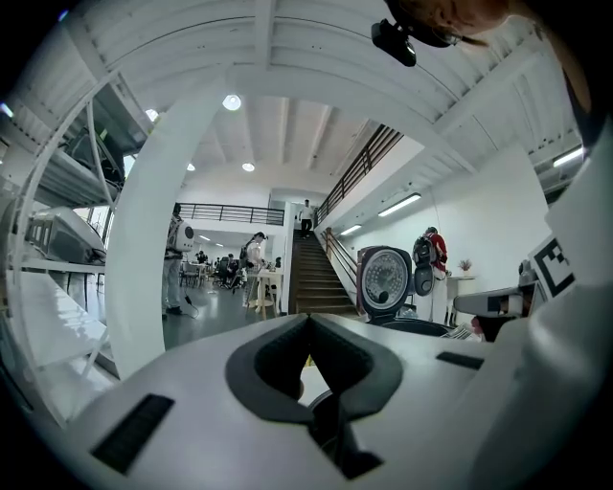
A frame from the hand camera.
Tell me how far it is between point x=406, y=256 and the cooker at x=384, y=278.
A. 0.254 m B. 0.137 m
B.
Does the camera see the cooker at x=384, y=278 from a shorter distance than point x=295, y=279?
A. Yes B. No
A.
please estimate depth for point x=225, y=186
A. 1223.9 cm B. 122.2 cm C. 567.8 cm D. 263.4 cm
C.
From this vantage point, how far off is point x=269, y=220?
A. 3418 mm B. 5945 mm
B.
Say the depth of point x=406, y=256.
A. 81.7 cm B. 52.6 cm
B.
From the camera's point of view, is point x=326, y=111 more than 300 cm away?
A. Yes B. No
A.
